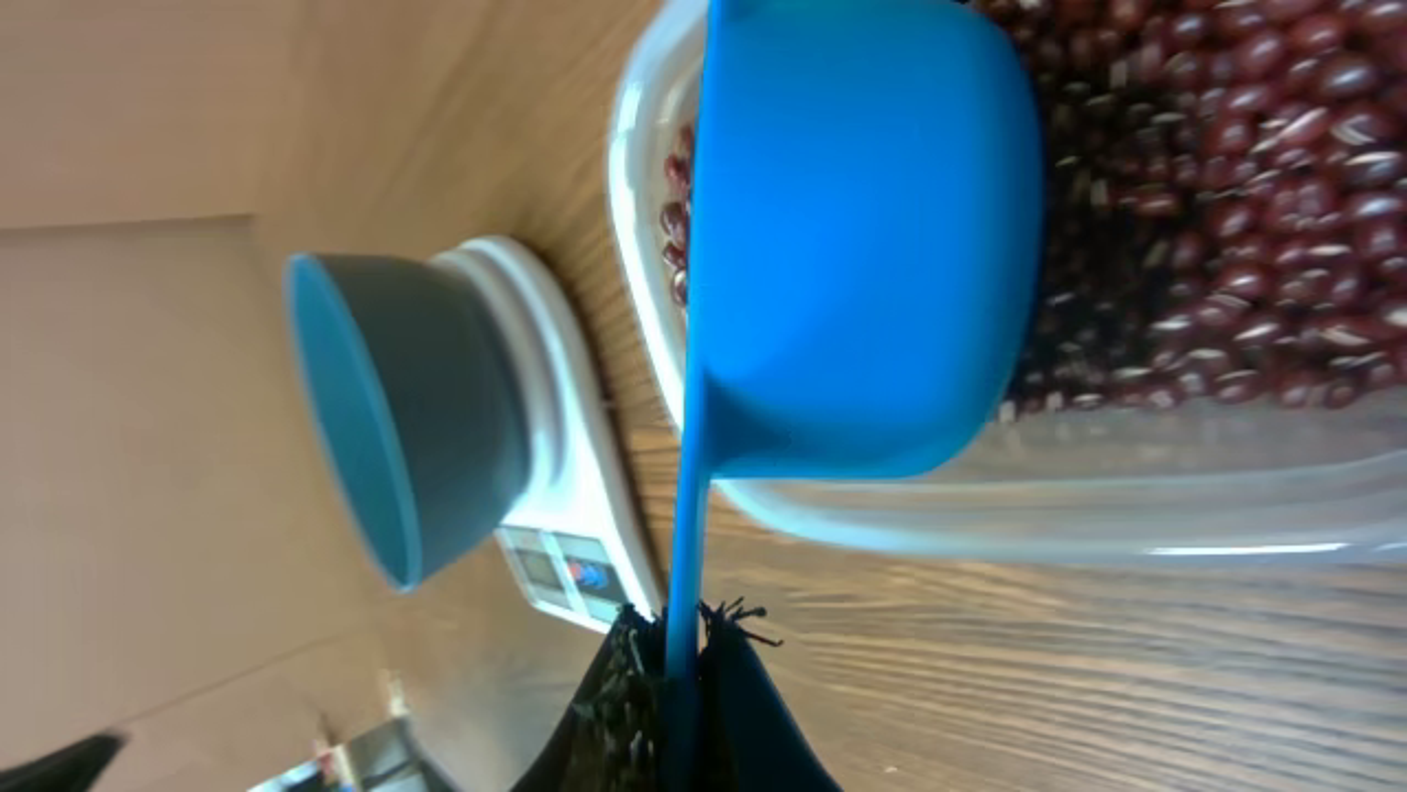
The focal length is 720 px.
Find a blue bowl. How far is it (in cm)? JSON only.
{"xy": [403, 359], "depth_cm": 28.2}
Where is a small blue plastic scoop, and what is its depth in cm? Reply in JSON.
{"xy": [867, 229], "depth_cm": 9.8}
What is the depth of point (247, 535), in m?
0.99
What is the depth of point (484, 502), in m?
0.32
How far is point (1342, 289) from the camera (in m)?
0.10
